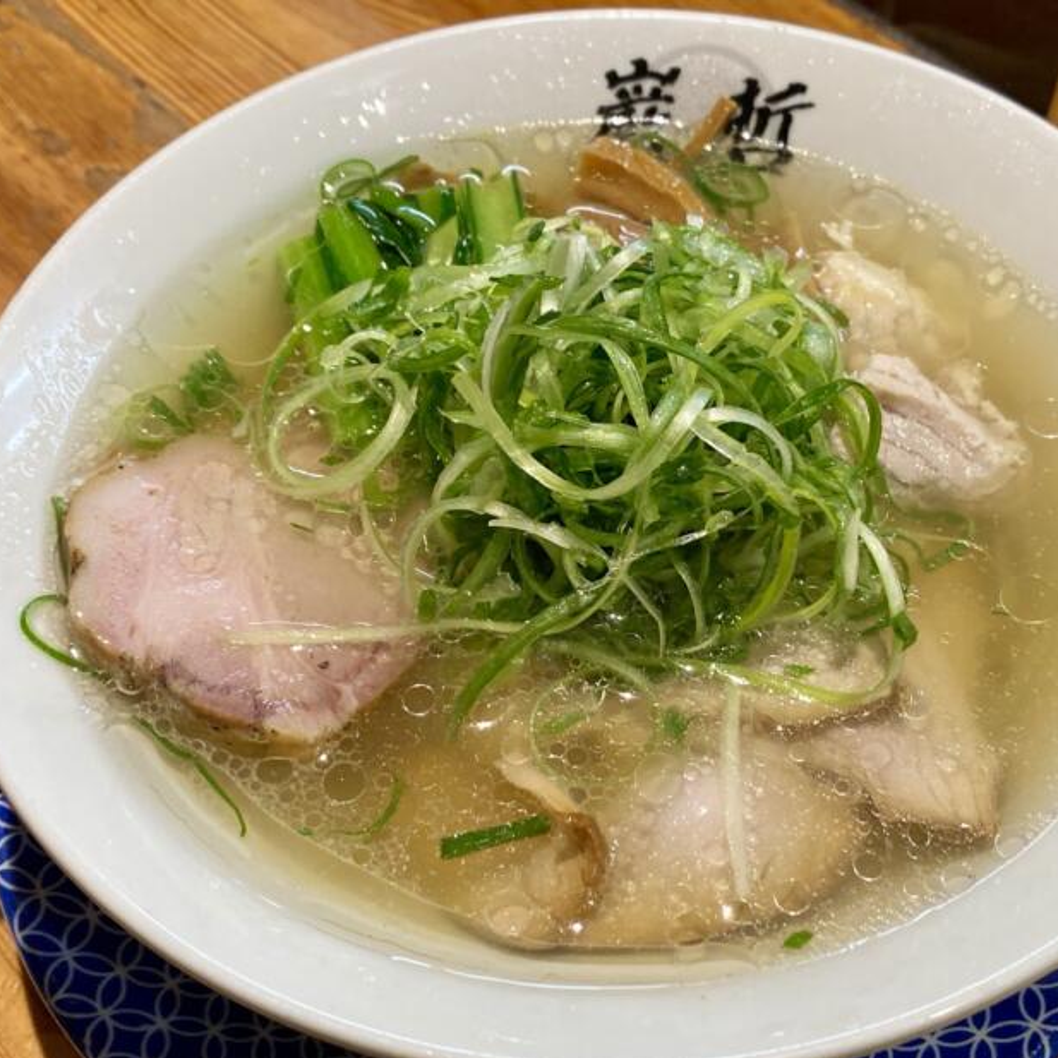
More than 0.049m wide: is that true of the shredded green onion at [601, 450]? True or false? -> true
